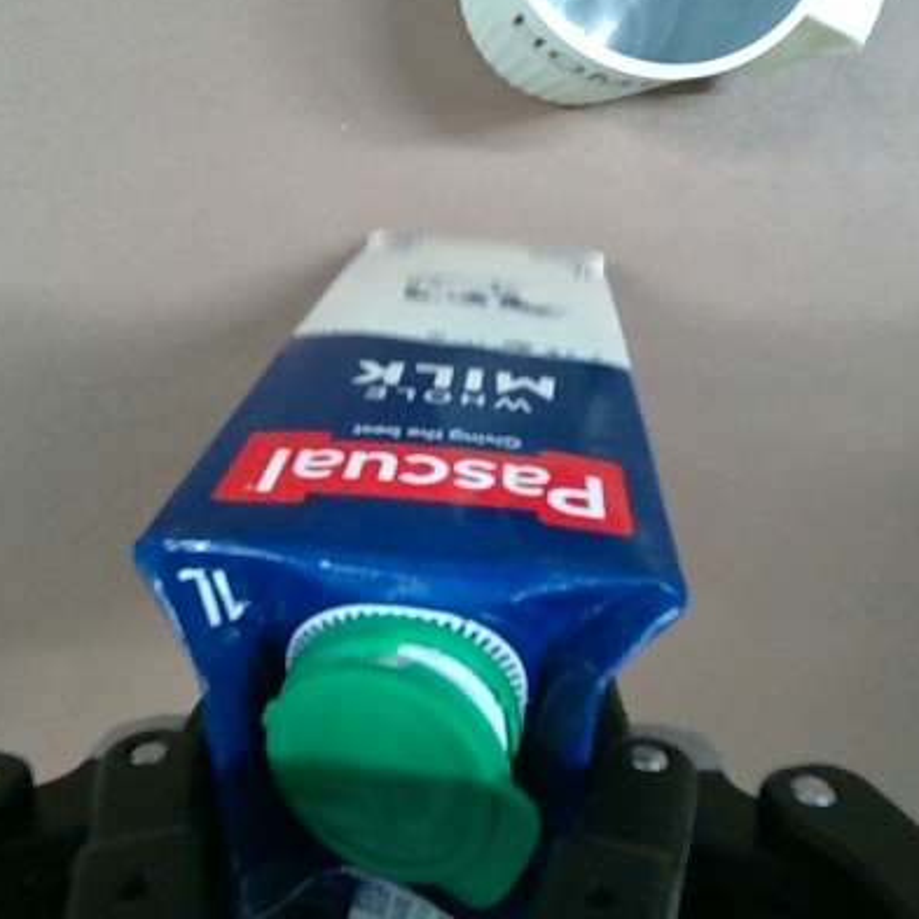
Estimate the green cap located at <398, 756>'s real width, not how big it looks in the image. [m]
Approximately 0.03 m.
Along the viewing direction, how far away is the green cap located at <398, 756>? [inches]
I'd estimate 4 in.
